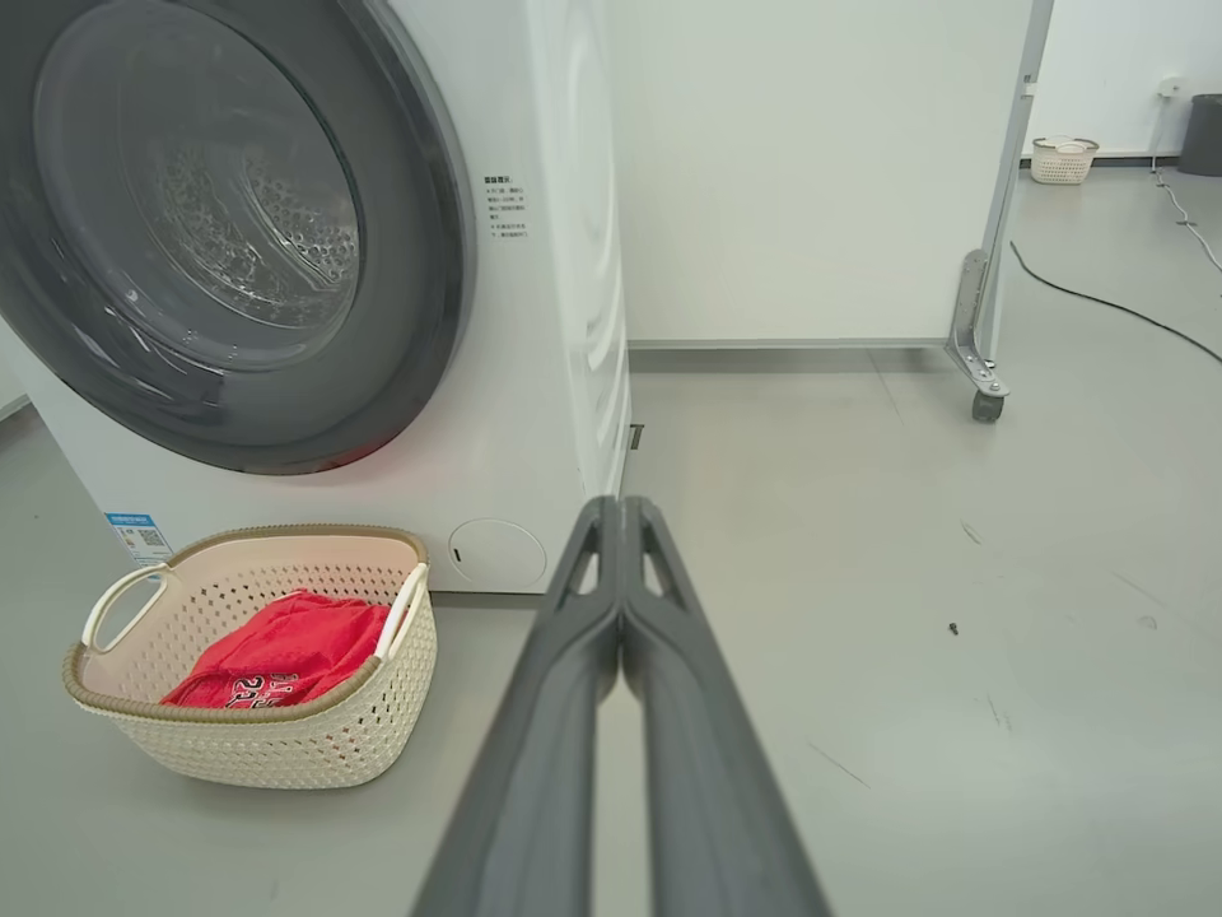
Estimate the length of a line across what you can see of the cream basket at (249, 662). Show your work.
True size: about 25.3 cm
Edge pixels: (249, 529), (249, 786)
Size in the image = 786 - 529 = 257 px
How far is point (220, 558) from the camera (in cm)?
65.1
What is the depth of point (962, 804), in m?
0.495
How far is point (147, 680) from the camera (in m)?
0.573
